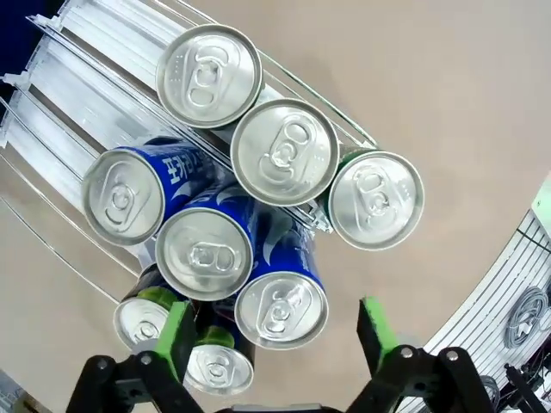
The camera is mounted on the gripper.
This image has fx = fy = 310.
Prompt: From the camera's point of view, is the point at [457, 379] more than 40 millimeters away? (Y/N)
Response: Y

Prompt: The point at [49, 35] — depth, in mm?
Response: 239 millimeters

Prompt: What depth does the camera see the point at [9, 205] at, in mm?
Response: 288 millimeters

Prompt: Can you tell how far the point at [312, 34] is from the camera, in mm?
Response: 257 millimeters

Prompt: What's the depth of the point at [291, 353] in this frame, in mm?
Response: 343 millimeters

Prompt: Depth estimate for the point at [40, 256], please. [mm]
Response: 305 millimeters

